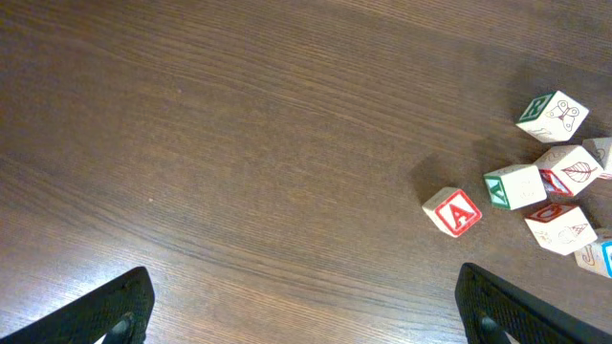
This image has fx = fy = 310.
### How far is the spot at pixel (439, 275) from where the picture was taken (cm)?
28.6 centimetres

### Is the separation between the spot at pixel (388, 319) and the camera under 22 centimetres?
nope

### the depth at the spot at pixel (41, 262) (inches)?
11.9 inches

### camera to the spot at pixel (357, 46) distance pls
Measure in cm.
28.7 centimetres

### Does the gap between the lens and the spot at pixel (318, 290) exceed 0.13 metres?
yep

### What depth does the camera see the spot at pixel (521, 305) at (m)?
0.069 metres

